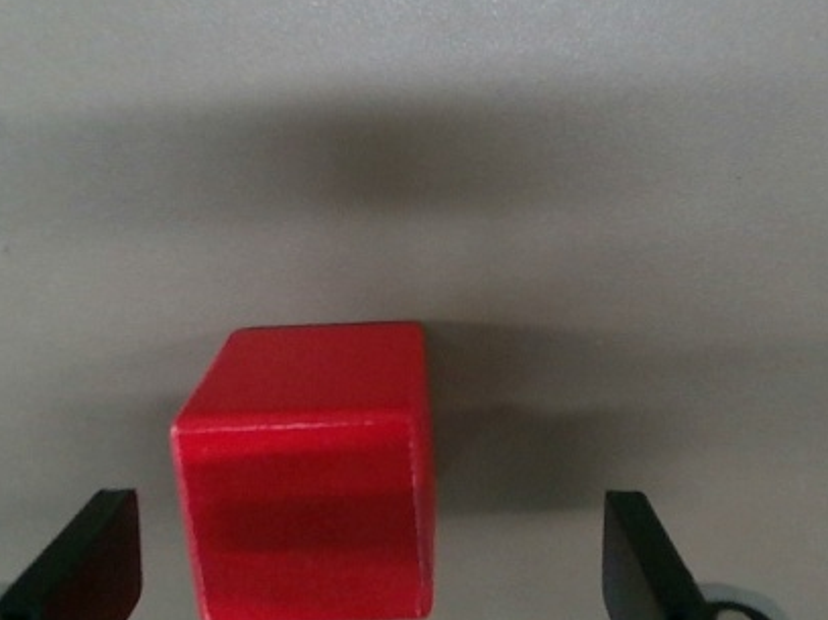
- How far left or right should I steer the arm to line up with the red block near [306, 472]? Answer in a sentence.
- The TCP must translate sideways to align with the red block near [306, 472], by 1.2 cm to the left.
